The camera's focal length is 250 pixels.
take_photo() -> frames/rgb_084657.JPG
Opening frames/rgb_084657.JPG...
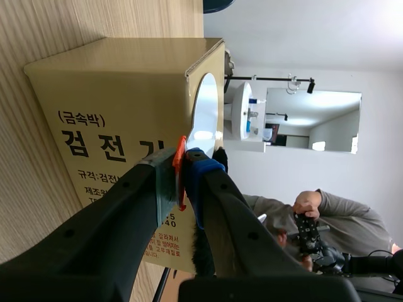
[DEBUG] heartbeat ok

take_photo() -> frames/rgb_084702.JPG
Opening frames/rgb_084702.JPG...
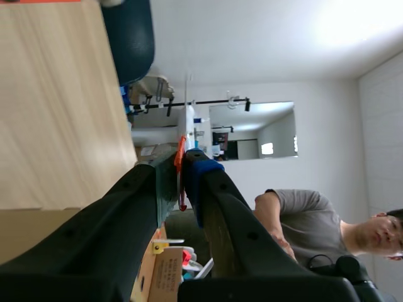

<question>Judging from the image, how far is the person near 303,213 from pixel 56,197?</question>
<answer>36.8 in</answer>
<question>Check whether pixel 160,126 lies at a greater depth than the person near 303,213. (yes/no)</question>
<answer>Yes</answer>
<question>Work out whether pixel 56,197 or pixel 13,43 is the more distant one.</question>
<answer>Pixel 56,197</answer>
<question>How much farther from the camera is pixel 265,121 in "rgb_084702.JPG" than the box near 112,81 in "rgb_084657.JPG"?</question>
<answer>110.1 in</answer>
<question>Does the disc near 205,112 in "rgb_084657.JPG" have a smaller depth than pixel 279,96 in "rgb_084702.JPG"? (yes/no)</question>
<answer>Yes</answer>
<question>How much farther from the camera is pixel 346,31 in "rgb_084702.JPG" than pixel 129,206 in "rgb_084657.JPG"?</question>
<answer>62.6 in</answer>
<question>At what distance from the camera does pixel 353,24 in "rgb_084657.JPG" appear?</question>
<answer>65.5 in</answer>
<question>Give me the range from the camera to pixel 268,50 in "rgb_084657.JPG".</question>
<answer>86.0 in</answer>
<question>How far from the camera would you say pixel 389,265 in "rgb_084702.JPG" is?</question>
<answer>89.7 in</answer>
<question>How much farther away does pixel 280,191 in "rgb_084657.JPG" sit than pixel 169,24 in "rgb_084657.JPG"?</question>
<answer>86.8 in</answer>
